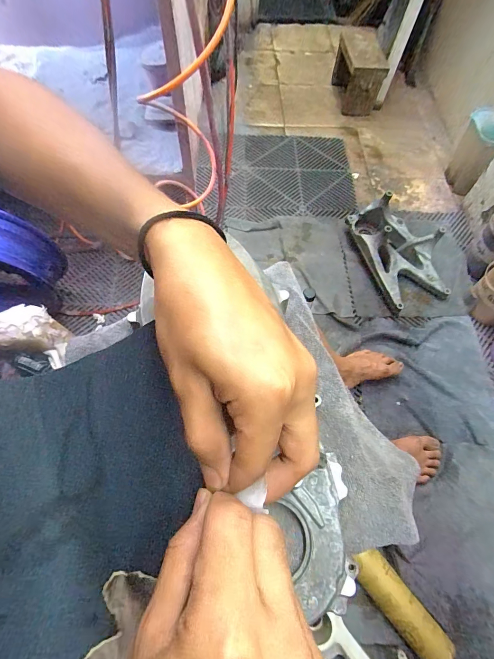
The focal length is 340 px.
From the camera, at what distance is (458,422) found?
0.841 meters

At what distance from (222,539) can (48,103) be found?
10.68 inches

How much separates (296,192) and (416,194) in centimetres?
44.5

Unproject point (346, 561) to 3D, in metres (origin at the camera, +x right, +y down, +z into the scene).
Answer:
(0.092, 0.214, 0.299)

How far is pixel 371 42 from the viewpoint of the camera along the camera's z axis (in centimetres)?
140.5

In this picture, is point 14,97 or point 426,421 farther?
point 426,421

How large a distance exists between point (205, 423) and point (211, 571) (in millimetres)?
60

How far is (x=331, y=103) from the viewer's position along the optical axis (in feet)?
4.971

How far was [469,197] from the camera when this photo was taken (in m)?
1.216

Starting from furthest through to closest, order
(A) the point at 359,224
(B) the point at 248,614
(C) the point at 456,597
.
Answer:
(A) the point at 359,224
(C) the point at 456,597
(B) the point at 248,614

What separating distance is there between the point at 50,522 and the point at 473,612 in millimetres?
858

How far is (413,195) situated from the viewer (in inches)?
49.79

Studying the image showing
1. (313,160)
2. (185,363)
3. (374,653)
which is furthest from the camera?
(313,160)

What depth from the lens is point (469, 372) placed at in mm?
913

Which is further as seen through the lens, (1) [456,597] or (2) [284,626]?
(1) [456,597]

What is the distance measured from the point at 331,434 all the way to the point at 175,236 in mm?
293

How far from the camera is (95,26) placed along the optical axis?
3.115 feet

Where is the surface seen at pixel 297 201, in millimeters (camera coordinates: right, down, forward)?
(177, -449, 1209)

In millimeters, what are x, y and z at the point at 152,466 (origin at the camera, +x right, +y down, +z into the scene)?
(-81, 117, 281)

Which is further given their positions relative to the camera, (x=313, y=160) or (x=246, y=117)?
(x=246, y=117)

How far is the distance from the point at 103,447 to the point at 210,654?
0.200 metres

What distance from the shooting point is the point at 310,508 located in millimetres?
313

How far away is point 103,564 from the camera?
24.7 centimetres
